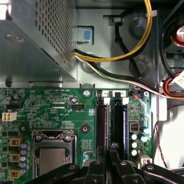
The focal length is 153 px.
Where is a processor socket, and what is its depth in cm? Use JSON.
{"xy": [54, 157], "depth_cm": 17.7}
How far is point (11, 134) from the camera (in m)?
0.183
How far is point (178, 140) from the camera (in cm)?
19.9
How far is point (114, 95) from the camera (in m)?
0.182
